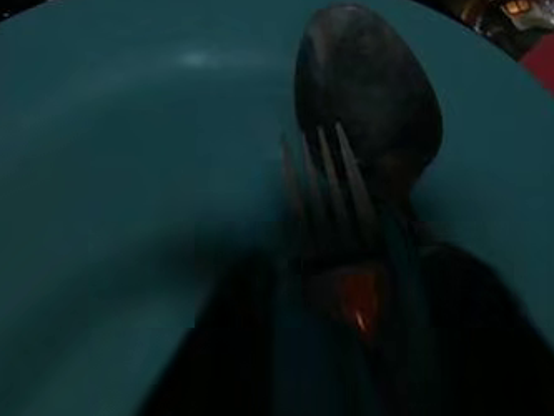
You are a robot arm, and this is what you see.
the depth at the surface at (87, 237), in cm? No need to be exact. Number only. 18
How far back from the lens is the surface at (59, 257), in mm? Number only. 179
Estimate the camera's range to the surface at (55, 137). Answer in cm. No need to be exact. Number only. 20
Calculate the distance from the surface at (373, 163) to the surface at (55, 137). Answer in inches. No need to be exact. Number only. 4
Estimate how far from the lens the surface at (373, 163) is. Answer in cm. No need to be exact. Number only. 19
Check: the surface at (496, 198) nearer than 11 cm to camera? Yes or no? No.
